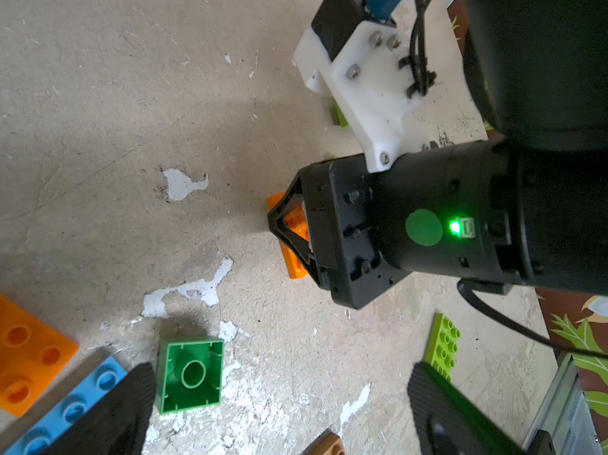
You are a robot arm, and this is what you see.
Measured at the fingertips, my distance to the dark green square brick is 9 cm.
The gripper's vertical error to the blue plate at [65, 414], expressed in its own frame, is 5 cm down.
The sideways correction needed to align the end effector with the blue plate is 10 cm to the left.
